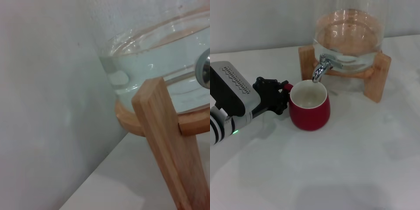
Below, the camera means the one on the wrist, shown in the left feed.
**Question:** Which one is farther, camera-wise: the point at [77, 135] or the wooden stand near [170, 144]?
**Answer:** point at [77, 135]

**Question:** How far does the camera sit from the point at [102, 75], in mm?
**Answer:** 404

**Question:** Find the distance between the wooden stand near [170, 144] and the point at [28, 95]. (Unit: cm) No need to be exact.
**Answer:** 19

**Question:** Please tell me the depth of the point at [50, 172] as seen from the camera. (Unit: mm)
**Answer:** 340

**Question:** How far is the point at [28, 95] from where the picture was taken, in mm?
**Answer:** 316

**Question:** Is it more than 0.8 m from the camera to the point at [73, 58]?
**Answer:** no

